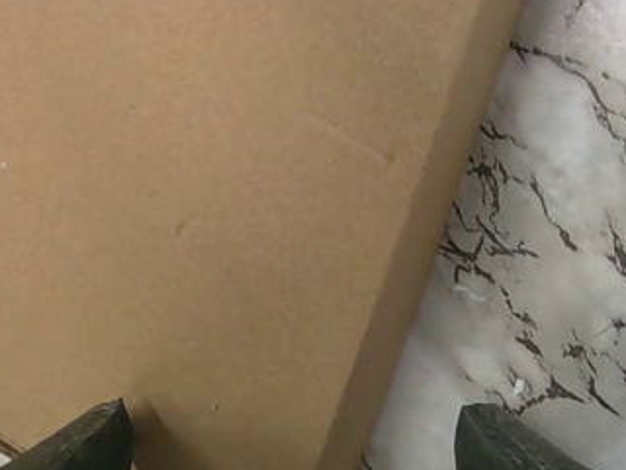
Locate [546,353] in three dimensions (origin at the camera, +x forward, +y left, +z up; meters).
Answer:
(0.151, -0.047, -0.024)

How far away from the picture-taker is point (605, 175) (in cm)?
14.6

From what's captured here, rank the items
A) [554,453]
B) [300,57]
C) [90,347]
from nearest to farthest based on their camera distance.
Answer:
[554,453]
[300,57]
[90,347]

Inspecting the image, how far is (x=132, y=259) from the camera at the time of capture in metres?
0.152

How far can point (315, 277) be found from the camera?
0.137m

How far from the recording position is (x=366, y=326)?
0.135m

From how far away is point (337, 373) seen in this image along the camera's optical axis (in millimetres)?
136

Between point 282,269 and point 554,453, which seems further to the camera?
point 282,269

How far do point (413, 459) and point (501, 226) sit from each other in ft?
0.174

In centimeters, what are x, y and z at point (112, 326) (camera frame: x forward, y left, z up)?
(15.5, 4.0, -1.8)

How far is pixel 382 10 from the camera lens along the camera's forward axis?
13.1cm

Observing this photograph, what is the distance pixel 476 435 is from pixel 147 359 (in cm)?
6.5

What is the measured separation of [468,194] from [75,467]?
9.1cm

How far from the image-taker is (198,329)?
14.7 centimetres

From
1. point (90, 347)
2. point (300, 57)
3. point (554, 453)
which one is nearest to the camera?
point (554, 453)

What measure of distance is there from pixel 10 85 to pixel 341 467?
103 millimetres

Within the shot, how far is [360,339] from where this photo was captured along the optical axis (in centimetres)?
13.5

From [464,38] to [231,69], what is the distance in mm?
42

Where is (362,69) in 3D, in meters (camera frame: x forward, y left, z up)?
(0.132, -0.008, 0.027)

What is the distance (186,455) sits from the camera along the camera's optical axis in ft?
0.490

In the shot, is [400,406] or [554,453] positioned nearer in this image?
[554,453]

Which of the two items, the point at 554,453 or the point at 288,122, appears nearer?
the point at 554,453
